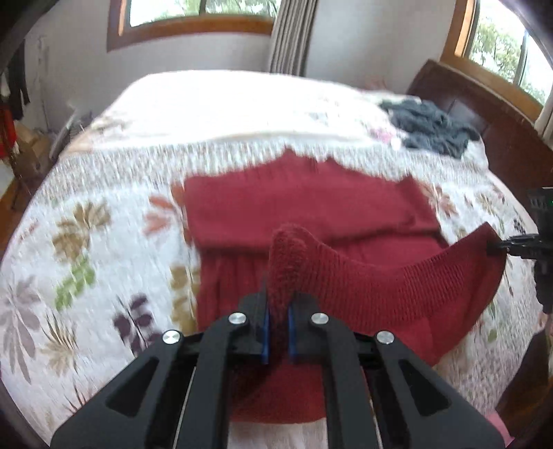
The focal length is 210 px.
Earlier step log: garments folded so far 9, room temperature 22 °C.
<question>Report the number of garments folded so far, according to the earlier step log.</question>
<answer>The log says 9 garments had been folded so far.</answer>
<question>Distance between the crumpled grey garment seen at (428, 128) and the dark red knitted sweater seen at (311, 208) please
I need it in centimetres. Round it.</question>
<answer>91 centimetres</answer>
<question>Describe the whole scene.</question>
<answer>A dark red garment is spread out on a bed with a leaf-patterned cover, and a black gripper reaches in from the bottom of the view. Another dark gripper is at the right edge near the end of a sleeve. Behind the bed are pale walls and wood-framed windows, and a crumpled grey cloth lies near the far corner.</answer>
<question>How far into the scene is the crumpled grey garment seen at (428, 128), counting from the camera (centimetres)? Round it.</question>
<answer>75 centimetres</answer>
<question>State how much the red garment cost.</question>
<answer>I can't tell what the red garment cost from a photo.</answer>
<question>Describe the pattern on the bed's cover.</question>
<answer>Multicoloured leaves and sprigs</answer>
